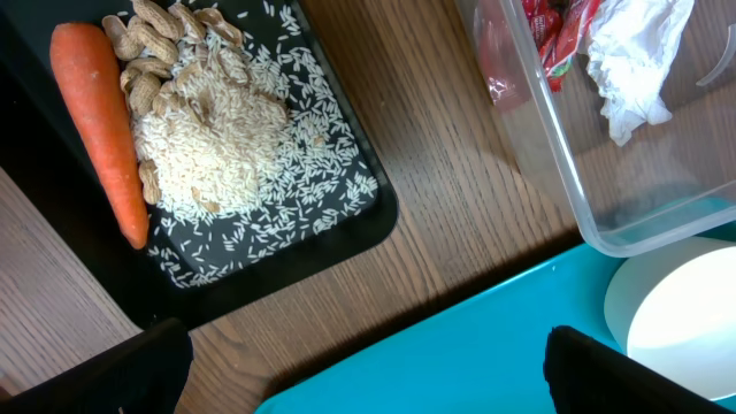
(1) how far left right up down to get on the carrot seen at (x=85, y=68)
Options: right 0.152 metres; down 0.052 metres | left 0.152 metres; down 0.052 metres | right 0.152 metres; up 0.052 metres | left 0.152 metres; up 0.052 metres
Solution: left 0.152 metres; up 0.052 metres
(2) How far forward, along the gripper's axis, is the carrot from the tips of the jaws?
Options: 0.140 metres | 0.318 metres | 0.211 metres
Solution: 0.140 metres
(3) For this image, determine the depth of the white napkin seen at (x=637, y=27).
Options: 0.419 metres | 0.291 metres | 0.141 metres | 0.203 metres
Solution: 0.203 metres
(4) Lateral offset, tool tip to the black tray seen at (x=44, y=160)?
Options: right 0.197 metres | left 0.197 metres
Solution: left 0.197 metres
